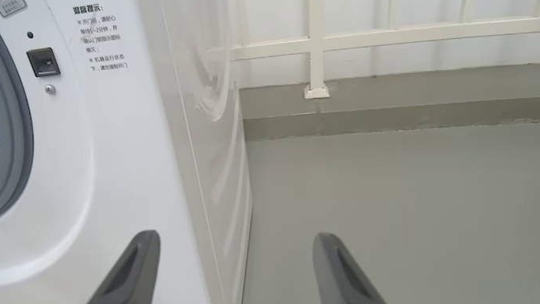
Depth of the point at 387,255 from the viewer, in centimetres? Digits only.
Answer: 69.0
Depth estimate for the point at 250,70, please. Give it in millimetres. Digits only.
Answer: 1105
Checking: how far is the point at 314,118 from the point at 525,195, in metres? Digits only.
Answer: 0.499
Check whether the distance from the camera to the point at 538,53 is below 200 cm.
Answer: Yep
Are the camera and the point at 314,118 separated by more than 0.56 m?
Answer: Yep
